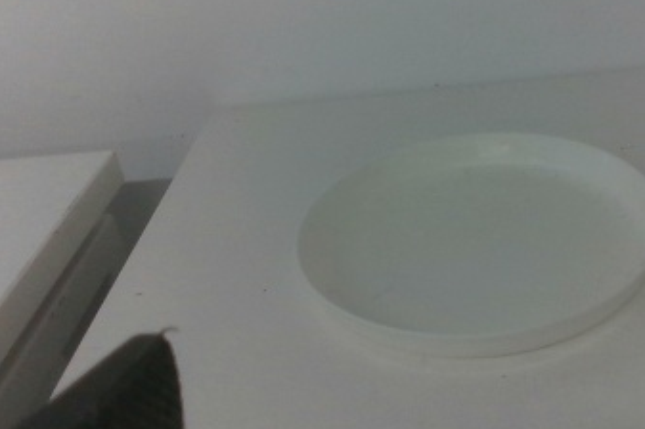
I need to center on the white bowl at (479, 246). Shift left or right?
right
